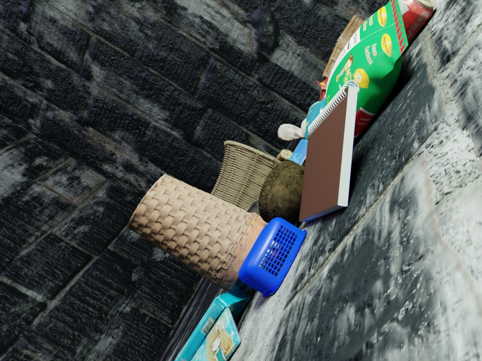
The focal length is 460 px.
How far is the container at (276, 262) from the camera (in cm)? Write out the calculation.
Endpoints: (290, 223), (253, 289)
Real span: about 12.1 cm
Apparent span = sqrt((290 - 253)^2 + (289 - 223)^2) = 76 px
Distance from the camera = focal length * real span / apparent span = 460 * 12.1 / 76 = 73.2 cm
